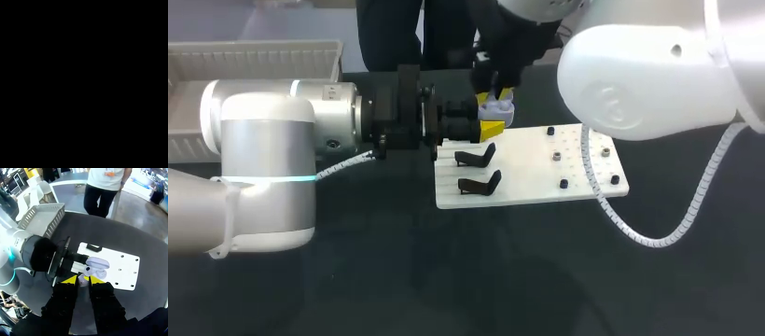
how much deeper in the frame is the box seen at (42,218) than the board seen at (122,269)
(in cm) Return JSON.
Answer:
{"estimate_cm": 15.6}
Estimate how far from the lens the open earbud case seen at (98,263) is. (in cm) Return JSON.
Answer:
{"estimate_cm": 14.3}
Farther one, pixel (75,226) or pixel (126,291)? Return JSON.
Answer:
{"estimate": "pixel (75,226)"}
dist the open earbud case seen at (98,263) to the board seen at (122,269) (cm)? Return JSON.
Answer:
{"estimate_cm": 19.7}
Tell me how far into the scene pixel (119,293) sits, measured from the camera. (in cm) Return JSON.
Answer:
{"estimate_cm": 25.2}
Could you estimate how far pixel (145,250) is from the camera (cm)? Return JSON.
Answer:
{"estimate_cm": 28.7}
